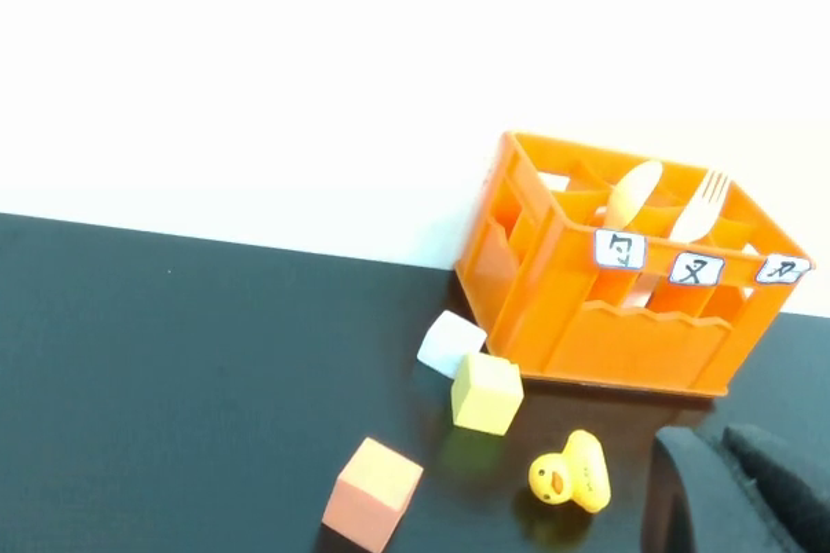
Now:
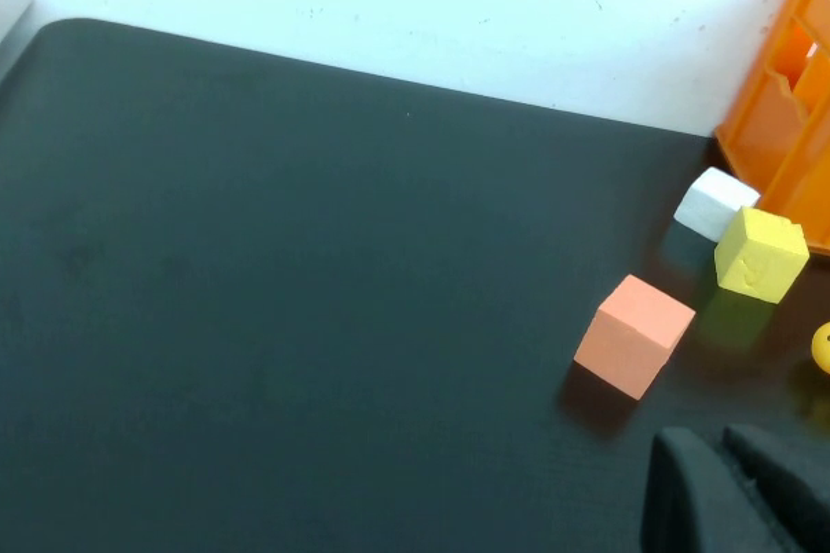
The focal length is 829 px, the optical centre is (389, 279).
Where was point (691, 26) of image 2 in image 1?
[424, 181]
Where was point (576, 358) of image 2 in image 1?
[324, 521]
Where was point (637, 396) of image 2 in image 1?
[378, 552]
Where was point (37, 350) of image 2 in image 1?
out of view
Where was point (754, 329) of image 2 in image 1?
[485, 460]
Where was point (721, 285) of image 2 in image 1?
[456, 423]
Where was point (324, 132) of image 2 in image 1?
[82, 300]
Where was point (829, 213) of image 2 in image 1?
[542, 348]
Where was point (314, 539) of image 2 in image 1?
out of view
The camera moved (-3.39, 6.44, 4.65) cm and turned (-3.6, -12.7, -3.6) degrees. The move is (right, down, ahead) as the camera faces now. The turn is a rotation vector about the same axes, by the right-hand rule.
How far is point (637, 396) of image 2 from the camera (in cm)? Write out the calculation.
Match in image 1: (378, 552)
Lens distortion: small
Corrected for the turn = (378, 552) rotated by (3.6, 12.7, 3.6) degrees = (547, 504)
Shift in y = 504 - 396 = 108 px
Pixels from centre = 504 - 279 = 225 px
Depth = (focal length * move down - pixels from centre * move ahead) / shift = (829 * 6.44 - 225 * 4.65) / 108 = (5338.76 - 1046.25) / 108 = 4292.51 / 108 = 39.7 cm
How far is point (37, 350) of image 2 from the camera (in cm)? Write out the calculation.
Match in image 1: out of view, so can't triangulate
Depth ≈ 35.8 cm
